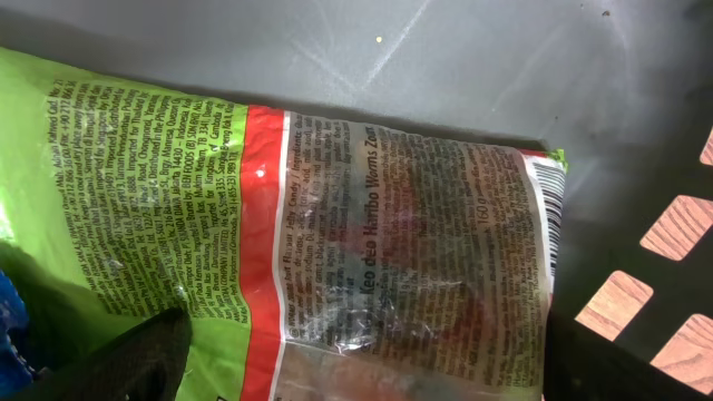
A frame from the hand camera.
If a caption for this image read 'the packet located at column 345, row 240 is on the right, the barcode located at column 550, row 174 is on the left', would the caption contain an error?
yes

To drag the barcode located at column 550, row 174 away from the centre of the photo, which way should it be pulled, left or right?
right

